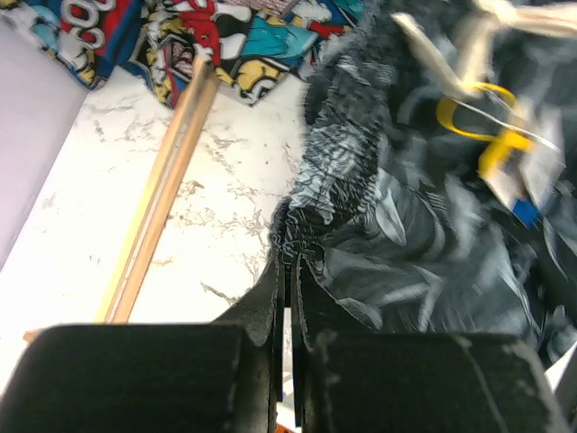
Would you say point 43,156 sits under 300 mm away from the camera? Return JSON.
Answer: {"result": false}
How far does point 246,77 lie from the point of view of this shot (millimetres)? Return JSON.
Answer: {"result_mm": 431}
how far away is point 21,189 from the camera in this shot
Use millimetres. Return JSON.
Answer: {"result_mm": 540}
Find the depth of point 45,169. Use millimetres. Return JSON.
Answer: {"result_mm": 558}
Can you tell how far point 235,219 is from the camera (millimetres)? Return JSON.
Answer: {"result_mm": 437}
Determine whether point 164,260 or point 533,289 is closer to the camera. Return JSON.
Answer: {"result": "point 533,289"}
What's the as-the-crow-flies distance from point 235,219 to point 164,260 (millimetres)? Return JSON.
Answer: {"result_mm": 114}
